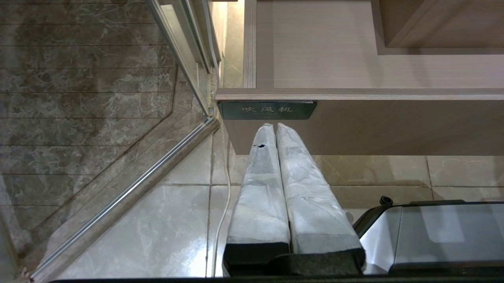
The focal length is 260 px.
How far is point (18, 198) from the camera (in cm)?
61.0
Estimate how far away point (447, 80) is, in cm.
44.1
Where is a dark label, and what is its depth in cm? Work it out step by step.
Location: (267, 111)
Edge pixels: (220, 110), (314, 110)
Size in pixels = 314 - 220 = 94 px
Real size ~ 9.2 cm
Distance from the camera = focal length * real size / size in pixels = 260 * 9.2 / 94 = 25.4 cm
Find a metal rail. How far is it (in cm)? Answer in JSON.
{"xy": [119, 197], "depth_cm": 60.2}
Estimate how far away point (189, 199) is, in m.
0.620
